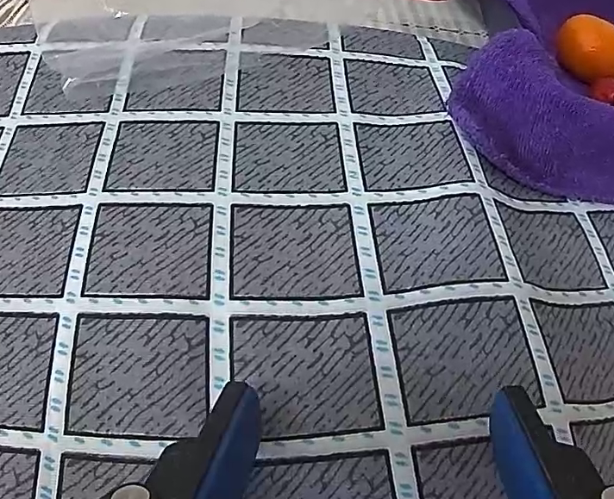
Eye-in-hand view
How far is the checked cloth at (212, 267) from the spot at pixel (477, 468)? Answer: 0.087 m
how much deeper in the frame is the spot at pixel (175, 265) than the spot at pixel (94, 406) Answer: 0.028 m
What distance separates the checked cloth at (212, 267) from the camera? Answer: 0.147 m
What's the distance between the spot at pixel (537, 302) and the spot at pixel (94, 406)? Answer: 0.124 m
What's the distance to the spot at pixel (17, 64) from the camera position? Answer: 0.187 m
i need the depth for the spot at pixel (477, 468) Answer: 0.114 m
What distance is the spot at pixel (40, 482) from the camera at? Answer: 0.103 m
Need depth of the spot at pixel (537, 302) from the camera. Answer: 0.143 m
